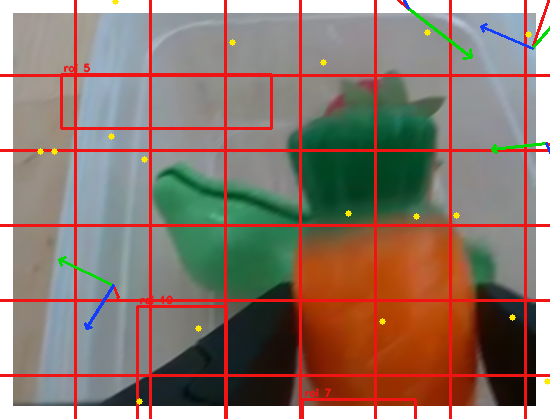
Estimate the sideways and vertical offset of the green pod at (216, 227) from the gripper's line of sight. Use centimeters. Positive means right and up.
[-4.3, +1.2]
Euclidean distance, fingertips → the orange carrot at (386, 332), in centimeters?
2.2
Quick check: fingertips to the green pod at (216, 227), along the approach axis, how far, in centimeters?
1.9
